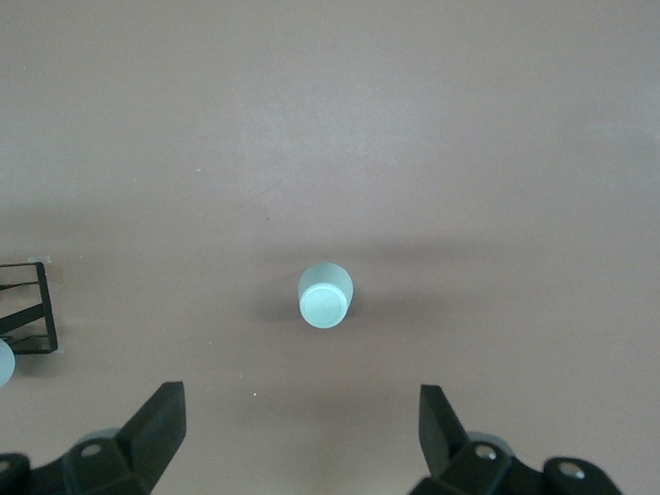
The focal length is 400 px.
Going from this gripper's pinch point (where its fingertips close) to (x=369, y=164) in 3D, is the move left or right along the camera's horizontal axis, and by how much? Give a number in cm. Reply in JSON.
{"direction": "right", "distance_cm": 5.9}

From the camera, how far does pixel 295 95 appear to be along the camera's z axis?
20.11 inches

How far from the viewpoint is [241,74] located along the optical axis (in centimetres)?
50.7

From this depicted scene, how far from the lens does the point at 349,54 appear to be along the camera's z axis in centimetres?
50.1

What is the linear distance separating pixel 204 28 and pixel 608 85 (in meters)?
0.517

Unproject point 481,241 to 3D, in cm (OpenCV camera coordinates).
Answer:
(20.1, -1.0, 53.9)

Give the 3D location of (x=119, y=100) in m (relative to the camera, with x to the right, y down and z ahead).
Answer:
(-0.278, -0.193, 0.514)

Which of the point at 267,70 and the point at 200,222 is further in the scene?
the point at 200,222

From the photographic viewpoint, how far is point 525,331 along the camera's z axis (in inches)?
22.02

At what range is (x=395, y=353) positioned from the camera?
0.568 m

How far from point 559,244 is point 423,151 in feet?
0.742

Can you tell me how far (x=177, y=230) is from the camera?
0.542m

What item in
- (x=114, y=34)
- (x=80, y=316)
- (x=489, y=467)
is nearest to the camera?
(x=489, y=467)

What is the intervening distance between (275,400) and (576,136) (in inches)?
21.59

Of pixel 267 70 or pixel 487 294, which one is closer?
pixel 267 70

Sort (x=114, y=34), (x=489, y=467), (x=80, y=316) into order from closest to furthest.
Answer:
(x=489, y=467), (x=114, y=34), (x=80, y=316)

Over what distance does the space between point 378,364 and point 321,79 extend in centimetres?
39.5

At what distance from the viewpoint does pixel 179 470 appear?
60.3cm

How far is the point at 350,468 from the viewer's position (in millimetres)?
600

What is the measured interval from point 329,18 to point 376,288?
35.3 cm

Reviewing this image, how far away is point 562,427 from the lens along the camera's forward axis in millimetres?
583

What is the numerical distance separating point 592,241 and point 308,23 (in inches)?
18.55

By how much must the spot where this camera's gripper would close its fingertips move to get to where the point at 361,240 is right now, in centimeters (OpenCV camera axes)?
(5.0, -7.1, 37.8)

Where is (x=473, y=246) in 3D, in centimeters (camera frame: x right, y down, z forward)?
(19.1, -0.3, 54.1)

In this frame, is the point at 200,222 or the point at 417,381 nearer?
the point at 200,222

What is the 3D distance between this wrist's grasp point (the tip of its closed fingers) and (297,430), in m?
0.477

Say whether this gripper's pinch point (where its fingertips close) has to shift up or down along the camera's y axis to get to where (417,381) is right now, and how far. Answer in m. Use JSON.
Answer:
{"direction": "down", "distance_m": 0.131}
